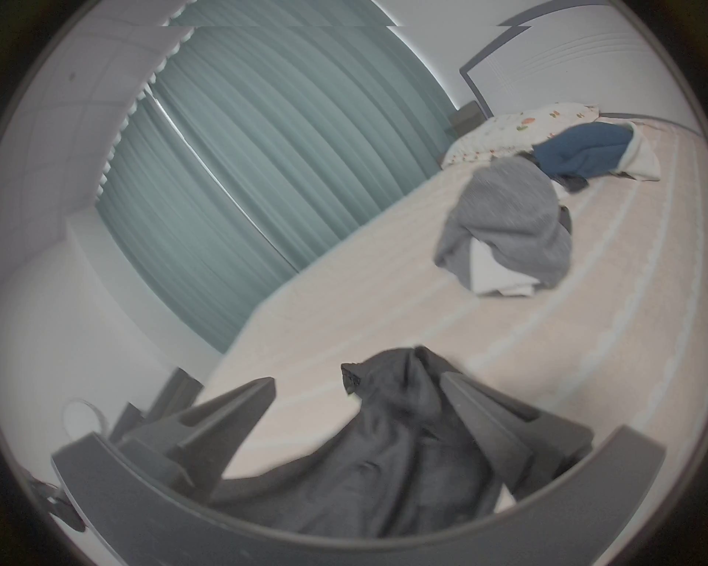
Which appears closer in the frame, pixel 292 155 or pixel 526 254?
pixel 526 254

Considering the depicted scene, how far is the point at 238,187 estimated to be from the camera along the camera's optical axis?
119.9 cm

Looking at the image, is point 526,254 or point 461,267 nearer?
point 526,254

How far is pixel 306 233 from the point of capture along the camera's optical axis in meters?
1.38

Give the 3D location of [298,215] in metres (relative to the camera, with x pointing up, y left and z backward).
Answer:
(0.498, 0.401, -1.318)

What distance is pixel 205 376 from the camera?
174.2 centimetres

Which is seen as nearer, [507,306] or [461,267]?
[507,306]

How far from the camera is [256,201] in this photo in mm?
1256

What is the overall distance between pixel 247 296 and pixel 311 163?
4.167ft

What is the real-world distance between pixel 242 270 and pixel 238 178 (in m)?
0.76

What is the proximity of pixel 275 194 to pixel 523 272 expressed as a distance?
4.763ft

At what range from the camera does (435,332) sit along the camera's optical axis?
0.23 metres

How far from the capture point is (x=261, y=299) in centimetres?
165.5

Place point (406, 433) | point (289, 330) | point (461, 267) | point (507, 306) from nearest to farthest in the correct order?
point (406, 433) → point (507, 306) → point (461, 267) → point (289, 330)

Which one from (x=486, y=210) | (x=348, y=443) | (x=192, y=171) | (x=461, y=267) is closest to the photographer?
(x=348, y=443)

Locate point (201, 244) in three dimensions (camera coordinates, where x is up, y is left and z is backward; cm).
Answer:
(34.1, 133.6, -138.7)

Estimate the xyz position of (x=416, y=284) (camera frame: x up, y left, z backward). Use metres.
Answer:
(-0.002, -0.115, -0.341)

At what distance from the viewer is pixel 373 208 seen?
1.30 m

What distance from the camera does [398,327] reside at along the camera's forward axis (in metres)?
0.29

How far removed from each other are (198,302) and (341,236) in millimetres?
1656

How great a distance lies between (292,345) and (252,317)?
884mm

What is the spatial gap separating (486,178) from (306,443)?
43.8cm

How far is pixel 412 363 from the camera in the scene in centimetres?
17.7
